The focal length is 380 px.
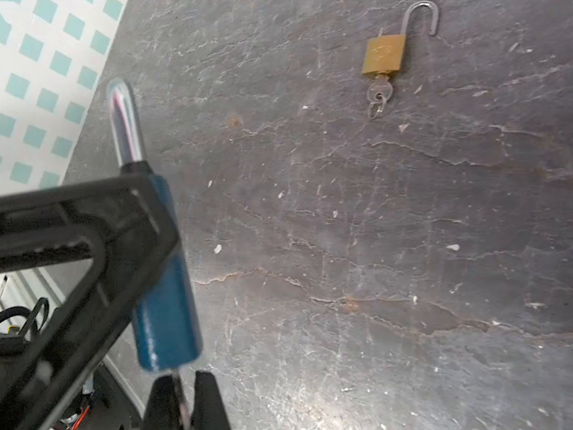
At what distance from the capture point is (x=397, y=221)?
0.264m

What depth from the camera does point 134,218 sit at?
0.220 feet

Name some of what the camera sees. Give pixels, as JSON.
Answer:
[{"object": "key", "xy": [188, 418]}]

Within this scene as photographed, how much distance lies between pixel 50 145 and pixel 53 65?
0.404 ft

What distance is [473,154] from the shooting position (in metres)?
0.251

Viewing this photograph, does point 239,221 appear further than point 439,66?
Yes

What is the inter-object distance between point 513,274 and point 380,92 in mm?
126

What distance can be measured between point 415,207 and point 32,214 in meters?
0.232

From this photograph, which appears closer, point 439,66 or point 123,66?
point 439,66

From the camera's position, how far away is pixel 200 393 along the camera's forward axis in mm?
84

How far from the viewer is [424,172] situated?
10.31 inches

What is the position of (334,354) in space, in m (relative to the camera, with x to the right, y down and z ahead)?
(0.026, 0.082, 0.267)

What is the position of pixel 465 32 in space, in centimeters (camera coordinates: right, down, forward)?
(10.5, -10.6, 26.5)

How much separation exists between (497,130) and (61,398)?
0.824 feet

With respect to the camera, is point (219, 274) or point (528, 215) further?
point (219, 274)

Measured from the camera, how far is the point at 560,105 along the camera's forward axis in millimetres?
236

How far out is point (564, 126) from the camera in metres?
0.233

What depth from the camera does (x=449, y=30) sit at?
0.886 ft
